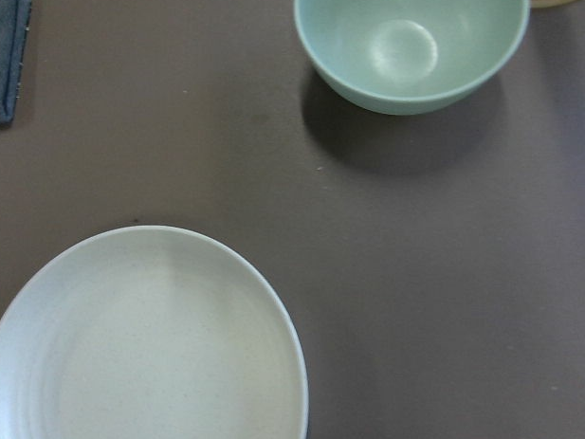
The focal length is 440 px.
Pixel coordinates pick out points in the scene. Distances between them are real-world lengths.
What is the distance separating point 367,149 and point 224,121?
0.343 feet

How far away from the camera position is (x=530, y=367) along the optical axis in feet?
0.833

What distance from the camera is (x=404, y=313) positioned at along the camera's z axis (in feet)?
0.885

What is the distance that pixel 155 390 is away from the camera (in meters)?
0.277

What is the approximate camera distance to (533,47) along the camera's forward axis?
0.302 metres

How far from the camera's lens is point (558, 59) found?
0.975ft

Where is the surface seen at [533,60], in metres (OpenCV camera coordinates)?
(0.164, -0.109, 0.299)

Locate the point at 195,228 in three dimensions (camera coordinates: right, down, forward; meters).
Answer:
(-0.067, 0.006, 0.302)

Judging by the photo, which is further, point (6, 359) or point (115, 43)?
point (115, 43)

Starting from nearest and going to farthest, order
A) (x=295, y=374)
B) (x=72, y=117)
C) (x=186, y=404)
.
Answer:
(x=295, y=374) < (x=186, y=404) < (x=72, y=117)

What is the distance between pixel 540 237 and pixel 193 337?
0.742ft

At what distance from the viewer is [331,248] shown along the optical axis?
0.937 ft

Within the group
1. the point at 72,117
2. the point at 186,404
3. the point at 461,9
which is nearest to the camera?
the point at 186,404

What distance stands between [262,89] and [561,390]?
26.9 centimetres

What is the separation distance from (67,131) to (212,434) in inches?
9.52

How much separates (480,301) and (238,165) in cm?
18.0

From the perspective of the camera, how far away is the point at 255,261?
29.1cm

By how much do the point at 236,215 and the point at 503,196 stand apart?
174 millimetres

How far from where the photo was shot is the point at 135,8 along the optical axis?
35.2 cm

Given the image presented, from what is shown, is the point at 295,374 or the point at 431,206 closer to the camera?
the point at 295,374

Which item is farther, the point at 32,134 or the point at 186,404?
the point at 32,134

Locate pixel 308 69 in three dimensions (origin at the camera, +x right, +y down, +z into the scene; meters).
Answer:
(0.012, -0.109, 0.319)

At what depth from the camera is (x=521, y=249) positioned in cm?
27.0
